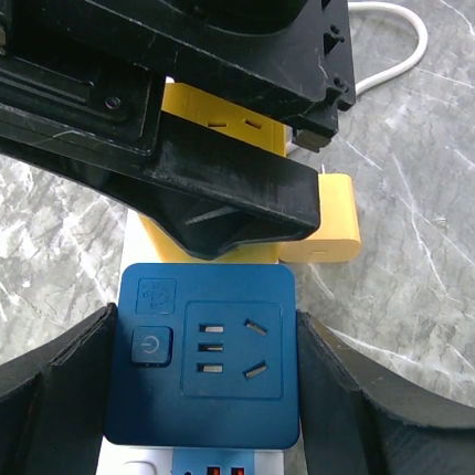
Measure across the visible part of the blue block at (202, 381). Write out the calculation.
Actual size ≈ 5.6 cm
Opposite edges: (201, 447), (205, 265)
Size in pixels = √((205 − 201)² + (447 − 265)²) = 182 px
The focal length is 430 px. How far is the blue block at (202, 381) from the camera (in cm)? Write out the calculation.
Distance from the camera = focal length × actual size ÷ size in pixels = 430 × 5.6 ÷ 182 = 13.2 cm
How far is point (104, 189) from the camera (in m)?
0.12
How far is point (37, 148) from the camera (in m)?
0.10
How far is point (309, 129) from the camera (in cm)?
11.1
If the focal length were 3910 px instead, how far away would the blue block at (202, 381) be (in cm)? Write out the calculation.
Distance from the camera = focal length × actual size ÷ size in pixels = 3910 × 5.6 ÷ 182 = 120.3 cm
